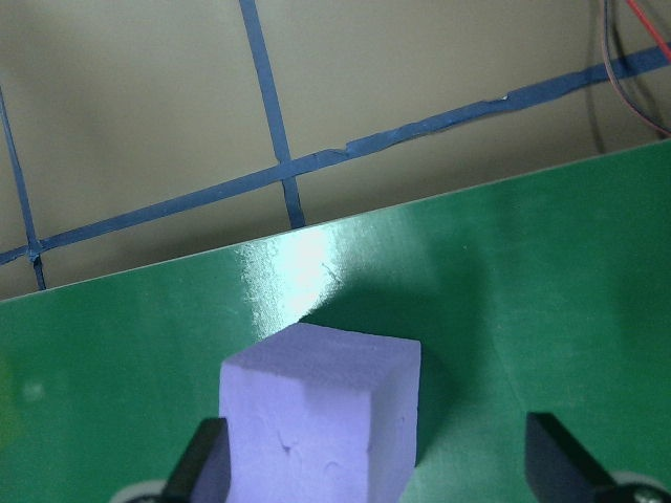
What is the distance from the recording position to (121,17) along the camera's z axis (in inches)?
13.15

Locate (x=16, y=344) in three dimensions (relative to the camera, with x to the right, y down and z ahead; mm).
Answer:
(-205, 59, 307)

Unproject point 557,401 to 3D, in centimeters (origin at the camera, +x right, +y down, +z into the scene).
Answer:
(8.2, 5.7, 18.3)

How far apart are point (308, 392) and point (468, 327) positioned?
0.233 ft

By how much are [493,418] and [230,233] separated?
0.199m

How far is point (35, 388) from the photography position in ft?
0.998

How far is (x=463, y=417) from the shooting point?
0.198m

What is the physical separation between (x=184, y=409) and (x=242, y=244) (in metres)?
0.098

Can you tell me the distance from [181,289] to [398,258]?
11.7 cm

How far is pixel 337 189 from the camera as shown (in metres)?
0.285

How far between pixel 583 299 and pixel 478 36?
145 millimetres

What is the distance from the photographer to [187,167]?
12.84 inches

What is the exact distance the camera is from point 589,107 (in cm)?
22.9

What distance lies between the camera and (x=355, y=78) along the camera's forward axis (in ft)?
0.894

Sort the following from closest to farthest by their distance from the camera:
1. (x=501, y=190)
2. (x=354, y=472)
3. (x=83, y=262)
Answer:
(x=354, y=472), (x=501, y=190), (x=83, y=262)

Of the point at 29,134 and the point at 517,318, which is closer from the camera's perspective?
the point at 517,318

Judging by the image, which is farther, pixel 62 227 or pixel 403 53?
pixel 62 227

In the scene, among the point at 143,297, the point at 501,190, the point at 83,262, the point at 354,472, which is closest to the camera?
the point at 354,472

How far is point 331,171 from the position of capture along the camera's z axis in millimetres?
284

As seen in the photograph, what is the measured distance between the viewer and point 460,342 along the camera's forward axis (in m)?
0.196

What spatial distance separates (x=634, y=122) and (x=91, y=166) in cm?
34.9

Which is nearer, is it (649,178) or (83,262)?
(649,178)

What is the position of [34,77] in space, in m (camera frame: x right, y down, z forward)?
(-0.237, -0.135, 0.375)
